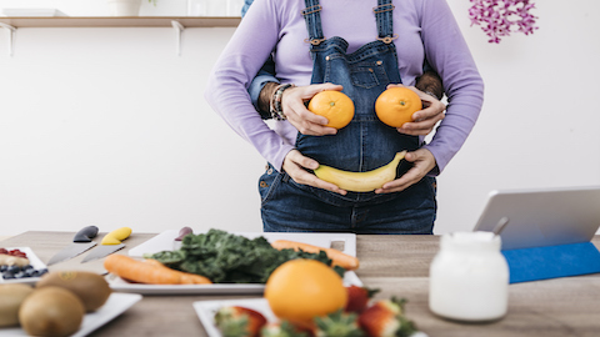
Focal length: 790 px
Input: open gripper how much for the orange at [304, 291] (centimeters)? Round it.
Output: around 9 cm
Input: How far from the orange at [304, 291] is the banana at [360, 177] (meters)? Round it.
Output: around 0.62 m
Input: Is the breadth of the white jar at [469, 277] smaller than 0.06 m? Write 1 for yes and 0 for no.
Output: 0
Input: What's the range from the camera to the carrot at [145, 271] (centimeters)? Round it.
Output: around 107 cm
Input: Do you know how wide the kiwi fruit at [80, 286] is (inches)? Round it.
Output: around 2 in
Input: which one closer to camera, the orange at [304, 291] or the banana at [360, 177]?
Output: the orange
